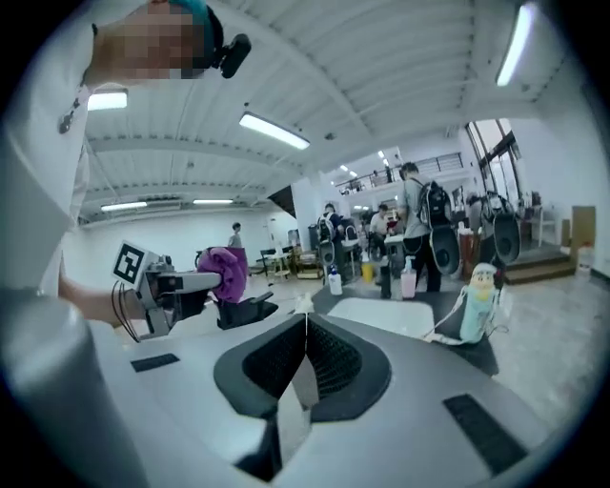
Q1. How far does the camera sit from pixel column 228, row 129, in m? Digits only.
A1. 1.672

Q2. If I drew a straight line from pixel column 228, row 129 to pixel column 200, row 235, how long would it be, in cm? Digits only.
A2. 367.5

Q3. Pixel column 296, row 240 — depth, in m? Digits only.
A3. 4.950

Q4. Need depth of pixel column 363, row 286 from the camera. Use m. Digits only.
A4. 2.504

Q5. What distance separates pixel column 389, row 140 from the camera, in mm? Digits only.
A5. 2245

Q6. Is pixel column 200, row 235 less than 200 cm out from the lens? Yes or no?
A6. no

